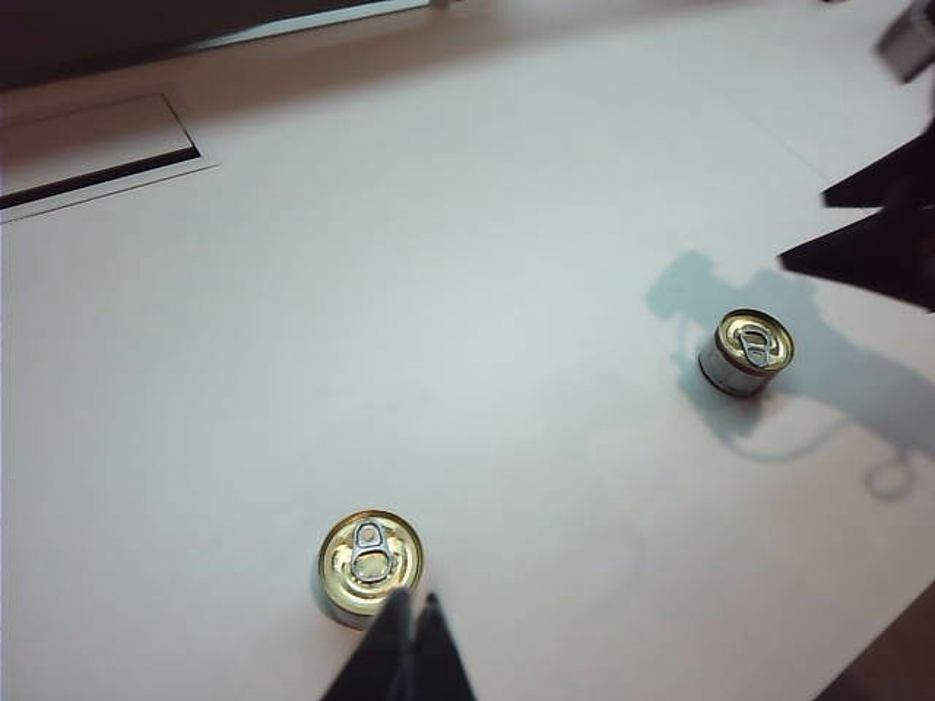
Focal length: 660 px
After a 60 cm push forward along its pointing axis, is the end effector still shy of the can @ <751, 349>? Nope
How far apart sideways are the gripper tips and the can @ <751, 349>, and in what direction? Tell me briefly. From here, 19.7 cm to the right.
